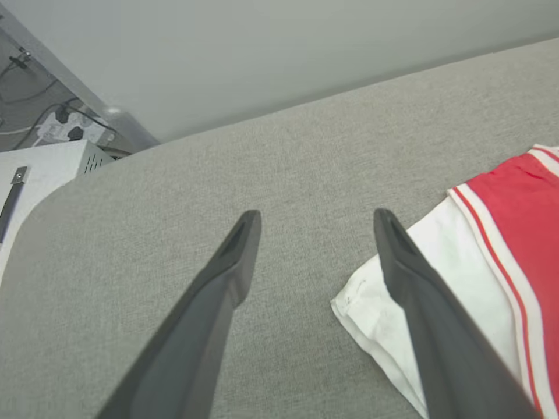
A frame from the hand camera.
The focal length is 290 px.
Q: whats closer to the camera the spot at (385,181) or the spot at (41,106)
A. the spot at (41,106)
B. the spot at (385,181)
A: B.
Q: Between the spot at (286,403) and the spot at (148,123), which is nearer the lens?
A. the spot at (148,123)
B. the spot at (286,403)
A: B.
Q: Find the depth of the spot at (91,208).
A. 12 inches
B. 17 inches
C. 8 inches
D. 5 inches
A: A.
